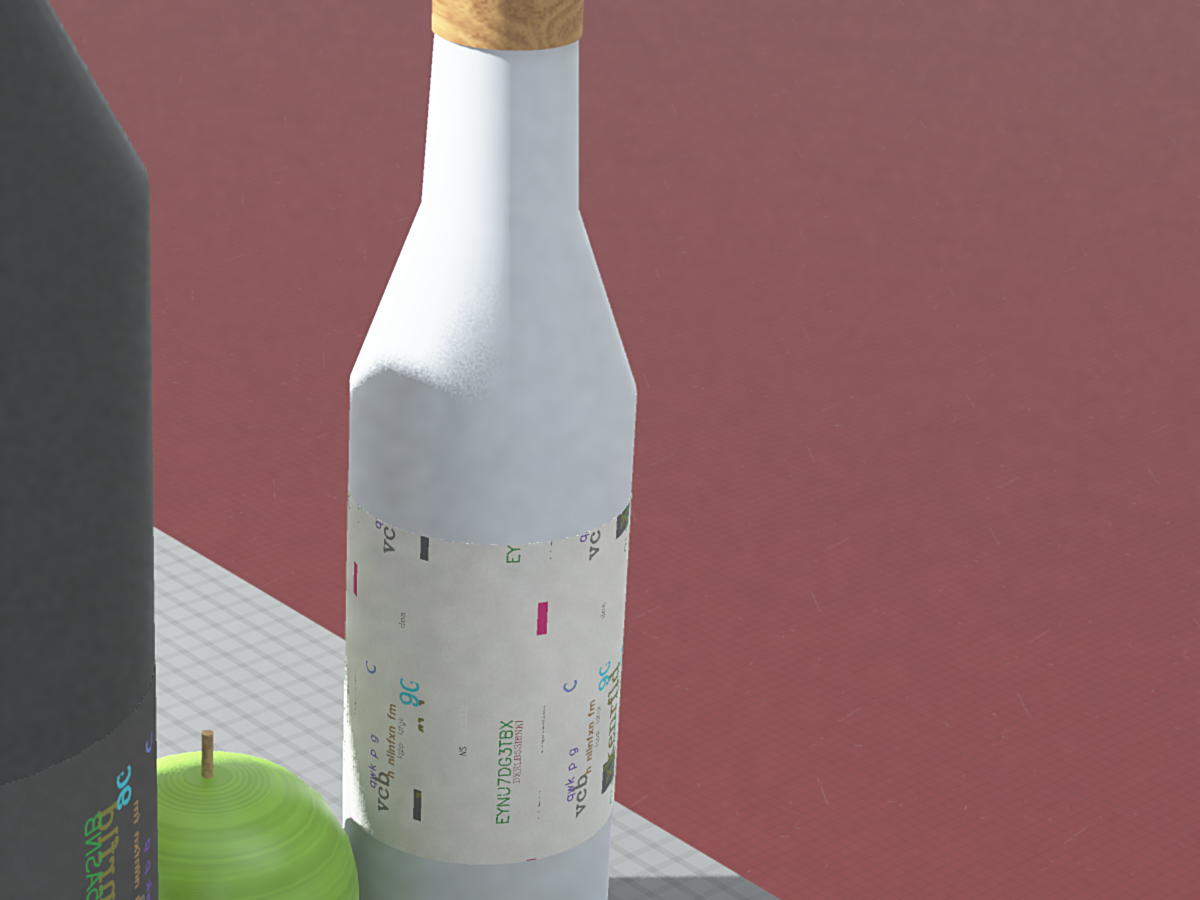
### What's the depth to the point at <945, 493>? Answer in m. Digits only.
3.15

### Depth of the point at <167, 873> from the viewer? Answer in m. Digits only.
0.60

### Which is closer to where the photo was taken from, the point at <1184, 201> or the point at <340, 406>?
point at <340, 406>

